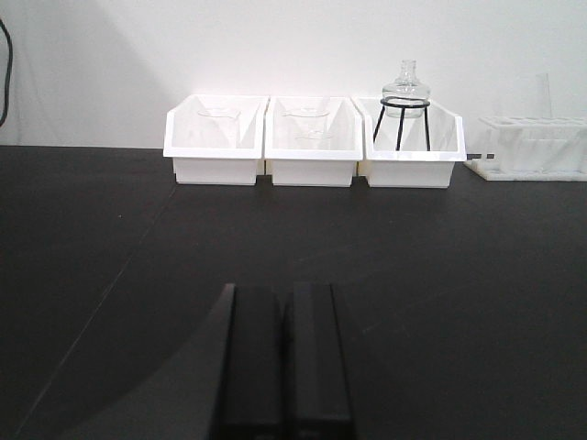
If you stretched a string from the spot at (112,43) straight to the spot at (325,54), how long would it be? Give it in centimeters. Number only.
Answer: 39.5
Where along the depth axis is the spot at (133,88), counting from the camera? Give it in centimeters. Number only.
Answer: 87.9
How far away from the viewer does the spot at (225,317) sit? Give it in centimeters. Number only.
Answer: 9.9
Checking: how far is the spot at (33,200) from my camera right now? Give it in centimeters. Number only.
Answer: 65.8
